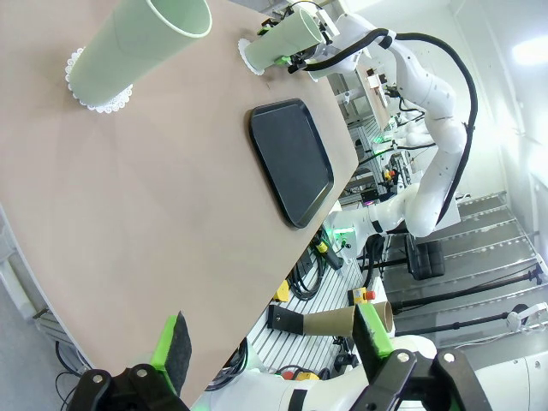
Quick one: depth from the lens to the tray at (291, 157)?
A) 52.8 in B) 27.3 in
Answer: B
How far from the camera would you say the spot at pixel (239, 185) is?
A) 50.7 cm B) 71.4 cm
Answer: A
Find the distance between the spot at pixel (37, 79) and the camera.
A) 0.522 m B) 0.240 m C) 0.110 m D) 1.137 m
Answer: B
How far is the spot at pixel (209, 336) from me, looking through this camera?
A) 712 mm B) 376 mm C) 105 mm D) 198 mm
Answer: B
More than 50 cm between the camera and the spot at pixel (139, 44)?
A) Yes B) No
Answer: B
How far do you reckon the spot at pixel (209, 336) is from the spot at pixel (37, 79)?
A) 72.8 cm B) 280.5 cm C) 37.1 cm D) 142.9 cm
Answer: C
